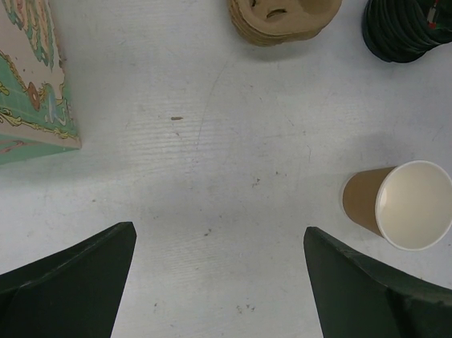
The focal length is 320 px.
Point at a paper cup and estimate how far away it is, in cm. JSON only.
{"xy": [405, 202], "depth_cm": 36.9}
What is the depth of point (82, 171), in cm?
32.8
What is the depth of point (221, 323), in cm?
37.2
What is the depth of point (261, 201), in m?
0.37
